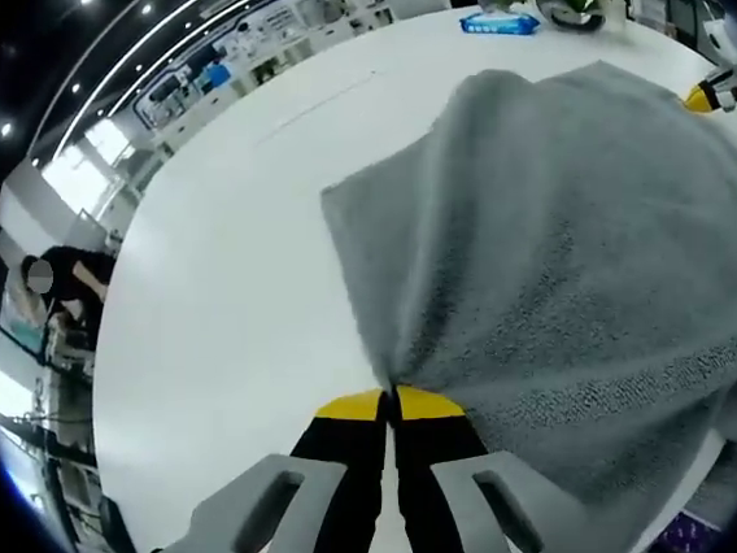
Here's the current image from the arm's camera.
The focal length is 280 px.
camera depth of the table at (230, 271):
22.9 centimeters
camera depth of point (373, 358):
13.7 centimeters
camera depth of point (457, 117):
17.4 centimeters
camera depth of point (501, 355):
11.4 centimeters
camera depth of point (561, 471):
7.6 centimeters
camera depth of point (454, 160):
16.7 centimeters
